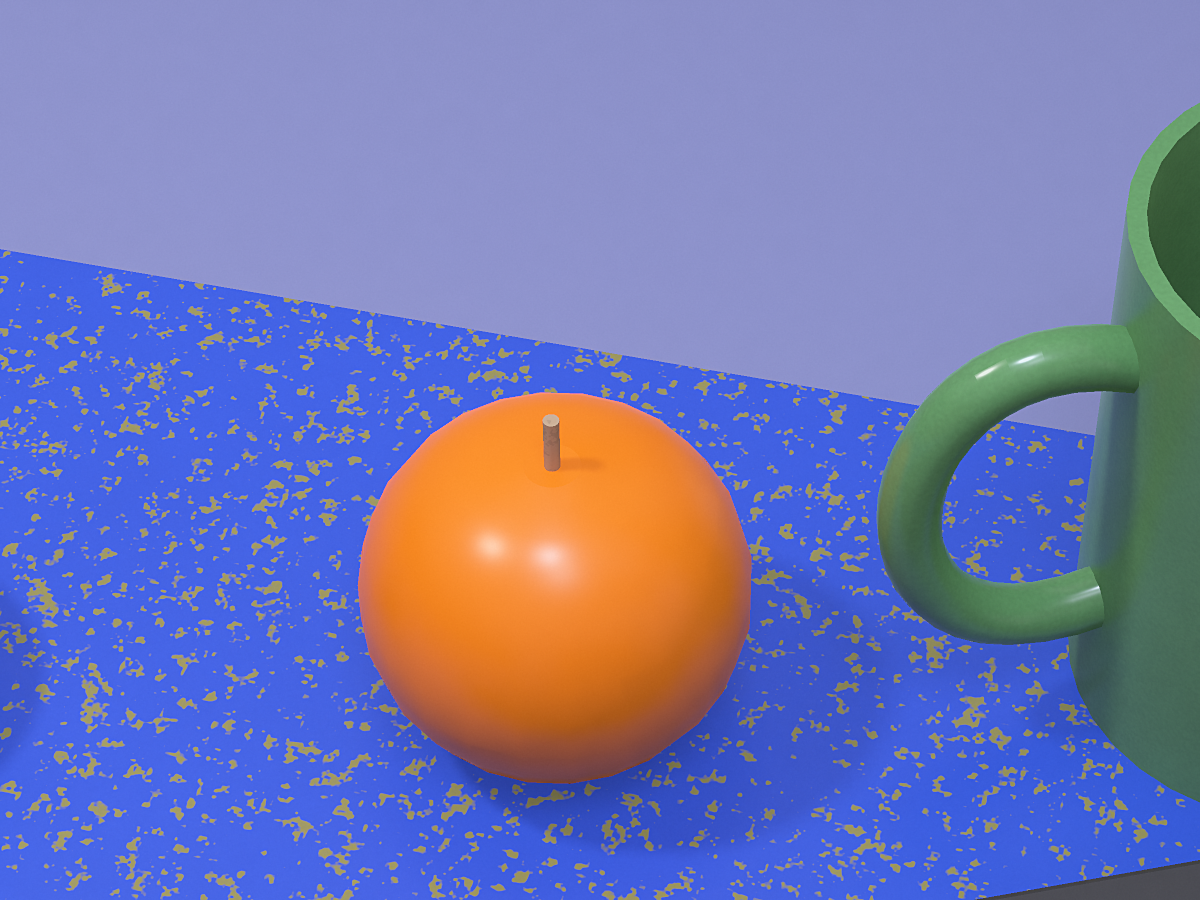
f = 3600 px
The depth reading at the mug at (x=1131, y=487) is 54.3 cm.
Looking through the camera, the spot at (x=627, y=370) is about 64.0 cm away.
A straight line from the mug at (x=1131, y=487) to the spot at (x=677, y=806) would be 9.1 cm long.
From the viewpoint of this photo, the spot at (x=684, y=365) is 64.1 cm away.
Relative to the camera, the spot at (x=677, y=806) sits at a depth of 57.5 cm.
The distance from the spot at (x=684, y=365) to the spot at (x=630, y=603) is 10.8 cm.
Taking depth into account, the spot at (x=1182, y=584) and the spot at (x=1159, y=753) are 4.1 cm apart.
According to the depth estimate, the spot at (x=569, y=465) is 54.8 cm from the camera.
